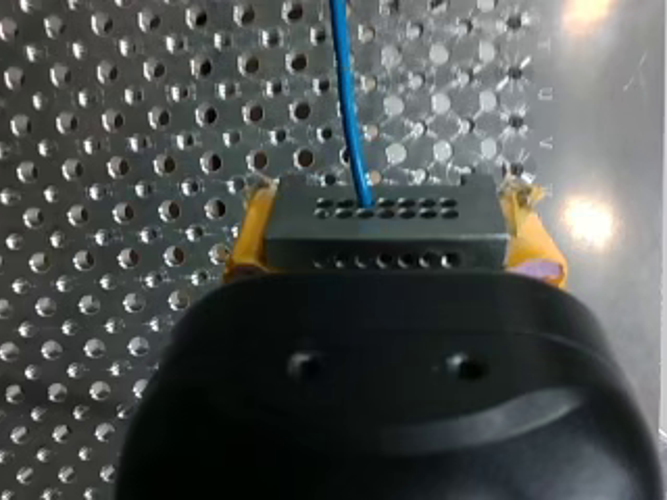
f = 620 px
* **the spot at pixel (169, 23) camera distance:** 266 millimeters
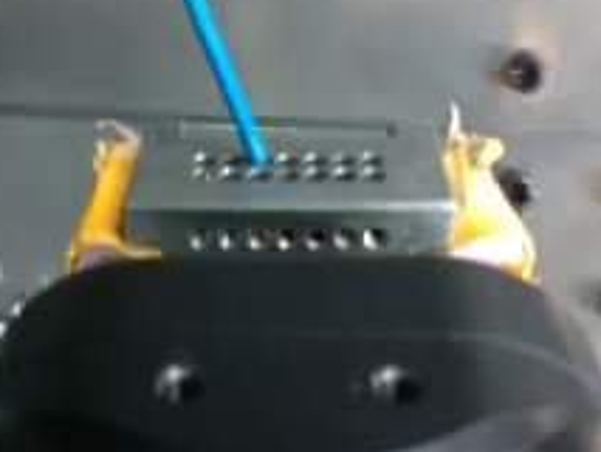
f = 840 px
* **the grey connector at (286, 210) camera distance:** 120 millimeters
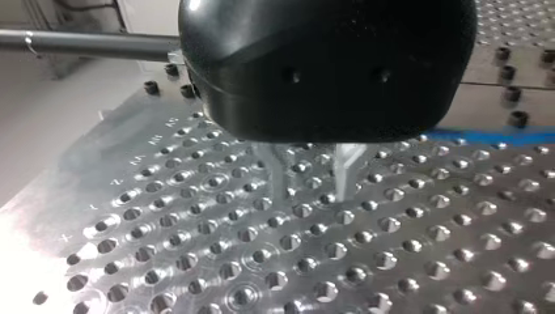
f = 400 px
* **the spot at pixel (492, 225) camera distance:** 172 millimeters
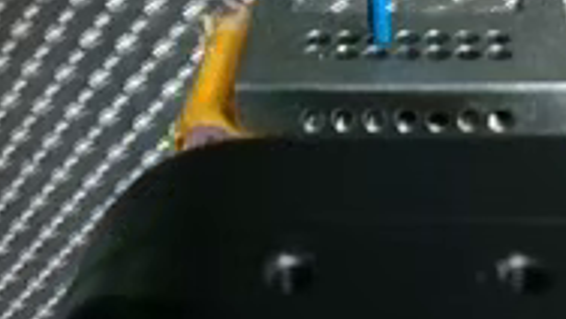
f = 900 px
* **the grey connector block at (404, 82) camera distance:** 118 millimeters
